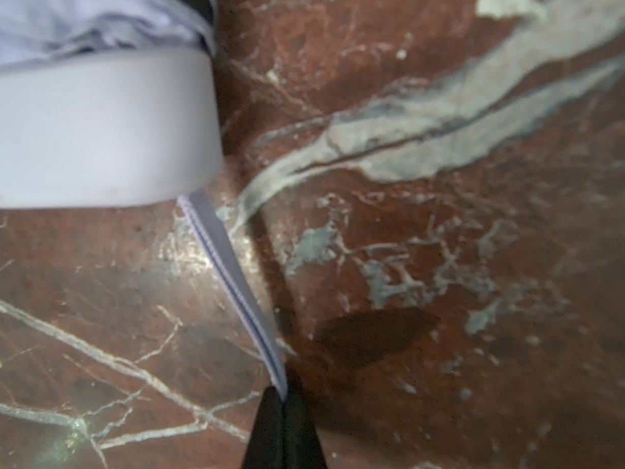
<question>Identify whichever of the spot at pixel x=230, y=396 and the spot at pixel x=231, y=164 lies farther from the camera.</question>
<answer>the spot at pixel x=230, y=396</answer>
<question>Find the distance between the spot at pixel x=495, y=49 and the camera.</question>
<answer>2.5 in</answer>
<question>Estimate how far from the lens the spot at pixel x=373, y=455 is.</question>
<answer>4.0 in</answer>
<question>Give me the range from the camera to the spot at pixel x=135, y=330.</question>
<answer>4.0 in</answer>
<question>What distance separates the spot at pixel x=373, y=405 from the camera?</question>
<answer>3.8 in</answer>
<question>How far back from the lens is the spot at pixel x=112, y=287?</question>
<answer>3.9 in</answer>
